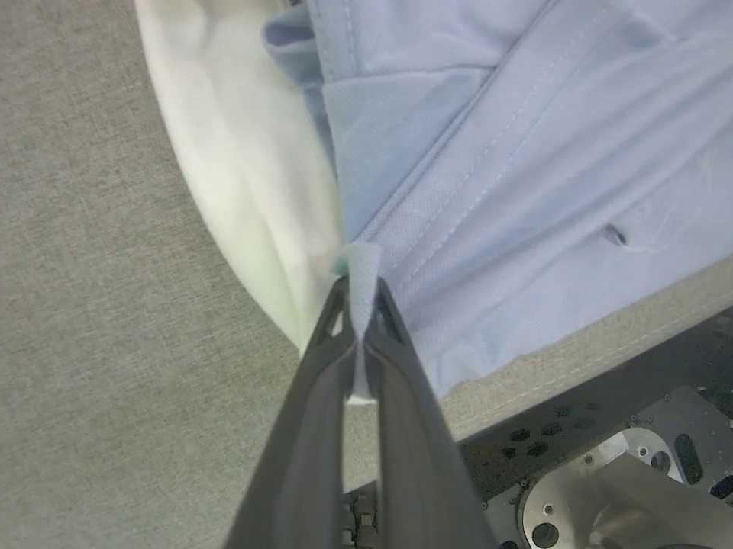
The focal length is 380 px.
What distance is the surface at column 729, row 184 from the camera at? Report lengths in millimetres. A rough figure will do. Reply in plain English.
Approximately 161 mm.
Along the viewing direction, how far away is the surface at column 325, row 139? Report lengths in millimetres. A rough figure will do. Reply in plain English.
About 119 mm.
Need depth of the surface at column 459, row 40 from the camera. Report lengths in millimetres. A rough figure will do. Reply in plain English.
Looks like 111 mm.
